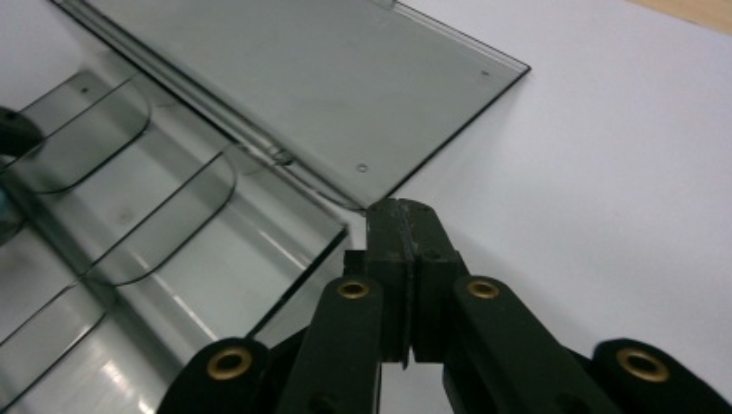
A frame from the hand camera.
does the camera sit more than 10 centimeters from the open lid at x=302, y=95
yes
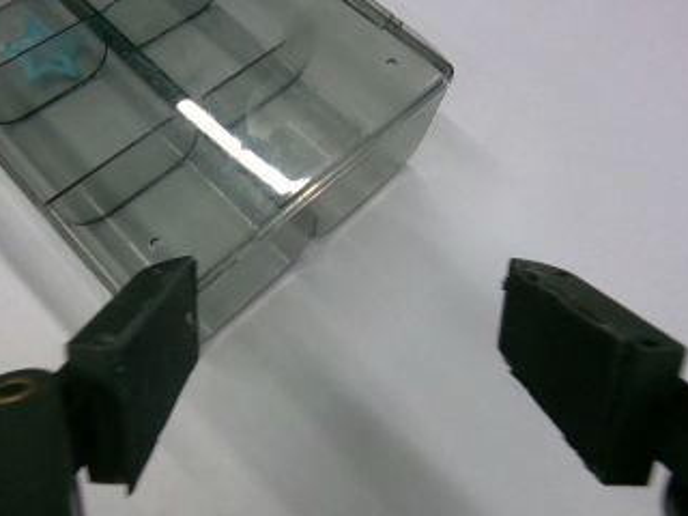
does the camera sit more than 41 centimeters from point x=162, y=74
no
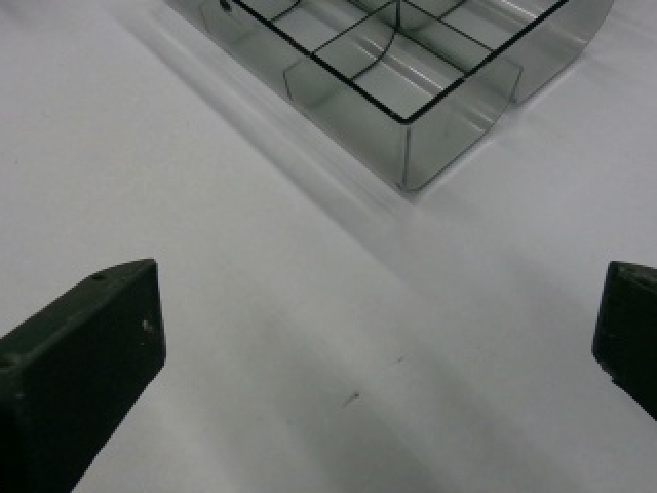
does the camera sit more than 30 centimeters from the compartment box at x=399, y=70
no
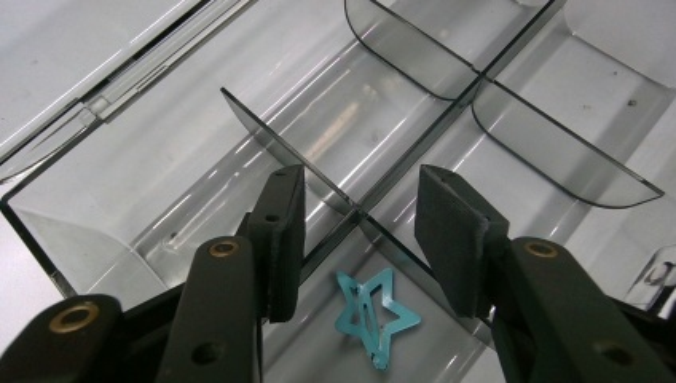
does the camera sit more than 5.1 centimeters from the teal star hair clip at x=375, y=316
yes
